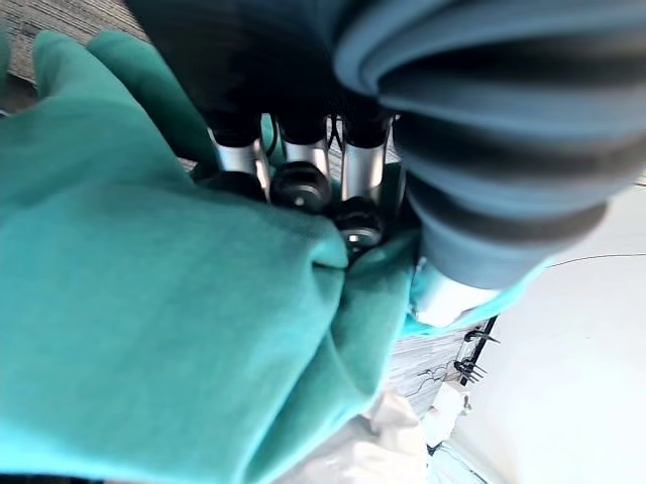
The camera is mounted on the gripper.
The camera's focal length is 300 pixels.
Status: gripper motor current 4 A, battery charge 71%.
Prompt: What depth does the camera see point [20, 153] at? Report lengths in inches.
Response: ~5.0 in

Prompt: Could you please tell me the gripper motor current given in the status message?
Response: The gripper motor current is 4 A.

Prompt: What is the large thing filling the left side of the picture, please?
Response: It is a piece of teal cloth.

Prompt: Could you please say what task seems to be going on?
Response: Handling or picking up a cloth.

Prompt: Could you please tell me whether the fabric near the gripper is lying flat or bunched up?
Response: The fabric is bunched up, with visible folds.

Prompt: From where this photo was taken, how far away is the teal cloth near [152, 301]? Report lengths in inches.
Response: ~2.9 in

